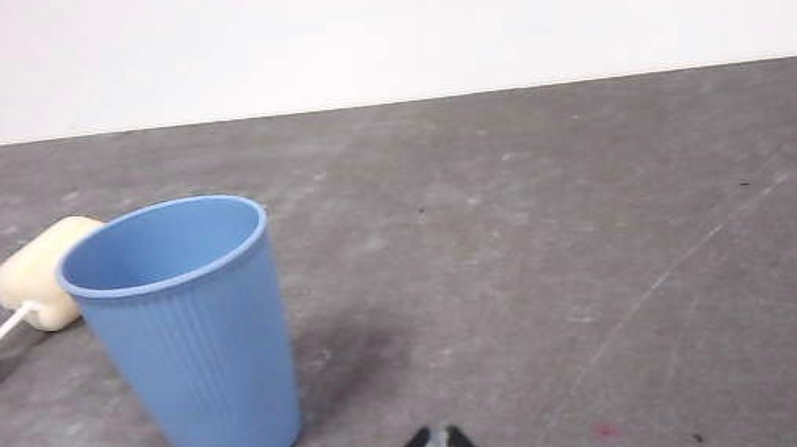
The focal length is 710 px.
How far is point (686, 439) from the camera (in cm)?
28.9
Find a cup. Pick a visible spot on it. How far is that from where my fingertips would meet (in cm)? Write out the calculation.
Where the fingertips would meet: pixel (438, 444), depth: about 13.4 cm
Cup: pixel (195, 331), depth: about 26.4 cm
Ahead = object depth - fingertip depth = 26.4 - 13.4 = 13.0 cm
Right of the fingertips: about -9.1 cm
Down from the fingertips: about -1.7 cm
Distance = sqrt(ahead^2 + right^2 + down^2) = sqrt(13.0^2 + (-9.1)^2 + (-1.7)^2) = 16.0 cm
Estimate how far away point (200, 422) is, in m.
0.292
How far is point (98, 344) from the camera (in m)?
0.435
